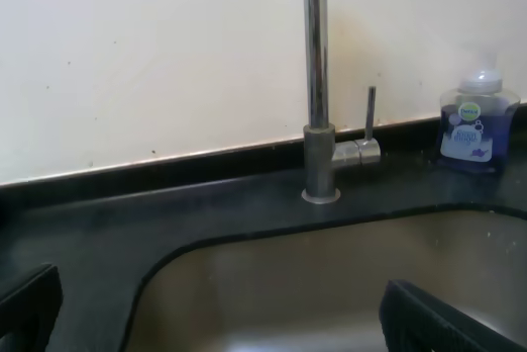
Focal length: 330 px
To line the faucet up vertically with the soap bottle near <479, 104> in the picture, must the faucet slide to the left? no
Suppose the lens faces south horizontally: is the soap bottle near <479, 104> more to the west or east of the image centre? west
